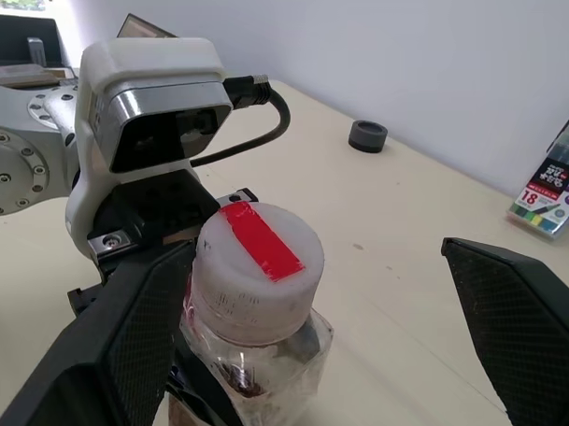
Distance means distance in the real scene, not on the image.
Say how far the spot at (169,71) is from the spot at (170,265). roughly 7.1 centimetres
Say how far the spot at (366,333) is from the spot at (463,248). roughly 25.1 centimetres
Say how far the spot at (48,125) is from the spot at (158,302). roughly 16.8 centimetres
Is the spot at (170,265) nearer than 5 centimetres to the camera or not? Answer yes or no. No.
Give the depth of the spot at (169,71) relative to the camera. Around 12.1 centimetres.
